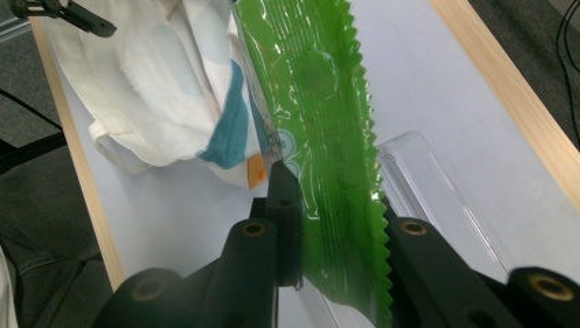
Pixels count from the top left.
Tell me the distance from the viewpoint to the packet at 315,103.

approx. 85mm

Please compare the spot at 508,141 and the spot at 315,110 and say which is nearer to the camera.

the spot at 315,110

Let me know the depth of the spot at 67,93.

approx. 382mm

